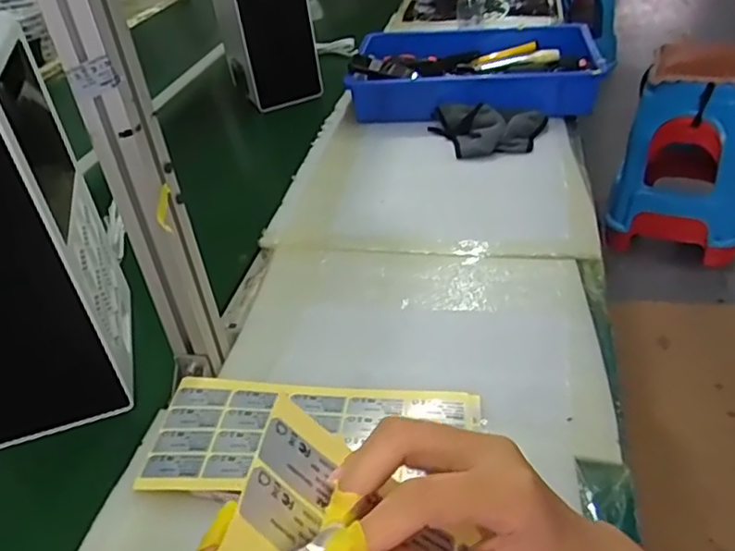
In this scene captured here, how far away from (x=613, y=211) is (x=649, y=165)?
210 millimetres

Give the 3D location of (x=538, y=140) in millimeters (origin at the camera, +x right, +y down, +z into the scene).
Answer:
(275, -217, 1004)

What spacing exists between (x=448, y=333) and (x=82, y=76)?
42.4cm

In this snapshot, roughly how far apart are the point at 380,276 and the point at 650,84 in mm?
1390

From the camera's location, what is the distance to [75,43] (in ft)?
1.485

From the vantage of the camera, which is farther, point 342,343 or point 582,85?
point 582,85

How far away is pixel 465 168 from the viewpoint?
0.946 meters

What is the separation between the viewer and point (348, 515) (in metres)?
0.239

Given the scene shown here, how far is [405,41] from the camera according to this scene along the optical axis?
142.5 cm

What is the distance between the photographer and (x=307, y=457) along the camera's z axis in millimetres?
270

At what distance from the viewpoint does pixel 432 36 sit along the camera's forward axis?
4.697 feet

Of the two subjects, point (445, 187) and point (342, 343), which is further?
point (445, 187)

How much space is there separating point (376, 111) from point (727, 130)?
1206mm

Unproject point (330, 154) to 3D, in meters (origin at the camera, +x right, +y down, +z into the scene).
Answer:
(-0.060, -0.194, 1.003)

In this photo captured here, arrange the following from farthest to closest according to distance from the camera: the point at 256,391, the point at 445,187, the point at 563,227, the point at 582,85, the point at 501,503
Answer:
the point at 582,85 > the point at 445,187 > the point at 563,227 > the point at 256,391 > the point at 501,503

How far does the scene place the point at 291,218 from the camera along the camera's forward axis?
33.79 inches

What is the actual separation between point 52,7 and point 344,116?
0.733m

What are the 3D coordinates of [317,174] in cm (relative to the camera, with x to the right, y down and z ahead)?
(-7.7, -15.4, 94.7)

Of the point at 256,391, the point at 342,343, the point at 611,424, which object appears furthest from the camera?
the point at 342,343

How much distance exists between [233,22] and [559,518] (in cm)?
116.5

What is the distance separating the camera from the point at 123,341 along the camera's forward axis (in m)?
0.660

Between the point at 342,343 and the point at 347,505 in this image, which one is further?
the point at 342,343

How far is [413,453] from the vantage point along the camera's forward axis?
0.245 meters
